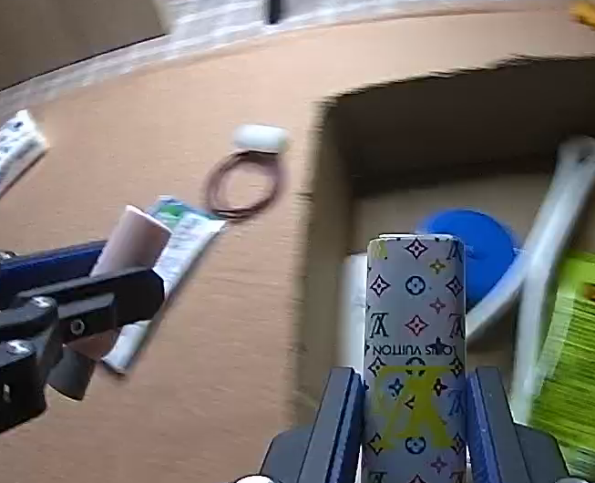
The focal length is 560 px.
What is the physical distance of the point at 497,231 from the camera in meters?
0.25

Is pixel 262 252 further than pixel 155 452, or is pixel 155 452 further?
pixel 262 252

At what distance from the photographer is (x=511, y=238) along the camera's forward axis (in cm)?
24.8

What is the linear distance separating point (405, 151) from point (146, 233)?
0.16 meters

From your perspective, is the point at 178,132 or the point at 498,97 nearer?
the point at 498,97

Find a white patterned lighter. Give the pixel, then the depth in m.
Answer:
[415, 337], 0.116 m

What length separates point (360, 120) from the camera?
287 mm

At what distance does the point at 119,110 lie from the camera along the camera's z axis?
454 mm

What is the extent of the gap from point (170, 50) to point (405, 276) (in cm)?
43.1

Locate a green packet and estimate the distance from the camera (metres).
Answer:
(592, 355), 0.207 metres

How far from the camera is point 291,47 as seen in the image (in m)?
0.42

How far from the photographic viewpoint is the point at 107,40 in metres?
0.52

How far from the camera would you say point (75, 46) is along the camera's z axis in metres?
0.53

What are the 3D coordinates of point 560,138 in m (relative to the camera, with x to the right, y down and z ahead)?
(0.140, -0.057, 0.275)

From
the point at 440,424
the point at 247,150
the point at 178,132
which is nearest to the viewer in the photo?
the point at 440,424

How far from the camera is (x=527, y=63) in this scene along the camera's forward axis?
24.6 centimetres

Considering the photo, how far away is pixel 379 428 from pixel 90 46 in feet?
1.74

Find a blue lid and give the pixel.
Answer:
[469,246]

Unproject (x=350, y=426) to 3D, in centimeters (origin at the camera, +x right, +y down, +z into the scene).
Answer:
(0.9, 3.5, 10.1)

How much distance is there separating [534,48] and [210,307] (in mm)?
268
